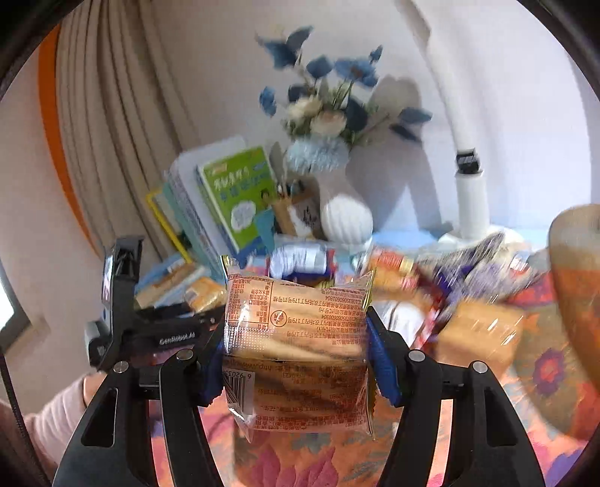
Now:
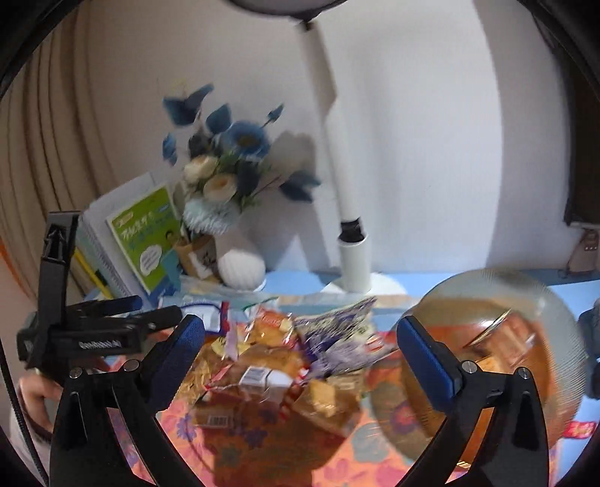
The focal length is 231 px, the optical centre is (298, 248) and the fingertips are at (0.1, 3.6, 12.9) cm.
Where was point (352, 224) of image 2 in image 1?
[468, 156]
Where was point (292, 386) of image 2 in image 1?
[424, 323]
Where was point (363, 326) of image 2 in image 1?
[503, 247]
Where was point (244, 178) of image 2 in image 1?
[352, 114]
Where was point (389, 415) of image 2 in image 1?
[532, 371]
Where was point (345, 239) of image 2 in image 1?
[463, 172]
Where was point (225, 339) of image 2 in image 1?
[332, 282]
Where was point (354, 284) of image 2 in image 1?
[473, 227]
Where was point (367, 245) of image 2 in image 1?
[483, 183]
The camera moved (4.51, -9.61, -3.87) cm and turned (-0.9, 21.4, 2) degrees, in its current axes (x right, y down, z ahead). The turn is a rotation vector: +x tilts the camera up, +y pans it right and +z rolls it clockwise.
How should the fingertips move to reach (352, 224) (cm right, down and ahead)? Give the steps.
Match in image 1: (468, 156)
Lens distortion: too large to triangulate
Depth ≈ 32.1 cm
Right of the camera ≈ 7.7 cm
Down from the camera ≈ -3.5 cm
Offset = (right, down, depth) - fingertips = (7.7, -3.5, 32.1) - (0.1, 3.6, 12.9) = (7.6, -7.1, 19.2) cm
Between the fingers? no
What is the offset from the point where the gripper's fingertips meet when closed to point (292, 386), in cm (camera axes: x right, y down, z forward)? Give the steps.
Match in image 1: (424, 323)
Lens distortion: too large to triangulate
Depth ≈ 22.1 cm
Right of the camera ≈ -0.7 cm
Down from the camera ≈ 15.2 cm
Offset = (right, down, depth) - fingertips = (-0.7, 15.2, 22.1) - (0.1, 3.6, 12.9) = (-0.8, 11.6, 9.2) cm
Between the fingers? no
